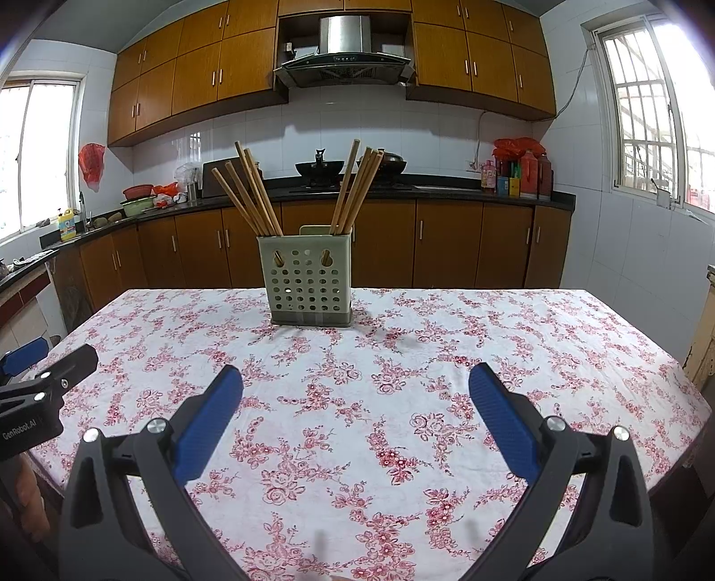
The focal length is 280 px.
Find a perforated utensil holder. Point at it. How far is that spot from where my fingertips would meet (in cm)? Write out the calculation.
Where the fingertips would meet: at (358, 367), depth ≈ 12.9 cm
Perforated utensil holder: at (306, 291), depth ≈ 40.3 cm
Ahead = object depth - fingertip depth = 40.3 - 12.9 = 27.4 cm
Right of the fingertips ≈ -7.5 cm
Down from the fingertips ≈ -3.7 cm
Straight-line distance = √(ahead² + right² + down²) = √(27.4² + (-7.5)² + (-3.7)²) = 28.6 cm
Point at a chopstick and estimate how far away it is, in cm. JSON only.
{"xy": [346, 182], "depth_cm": 30.8}
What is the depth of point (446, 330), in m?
0.407
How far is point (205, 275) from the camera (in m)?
1.622
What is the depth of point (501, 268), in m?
1.606
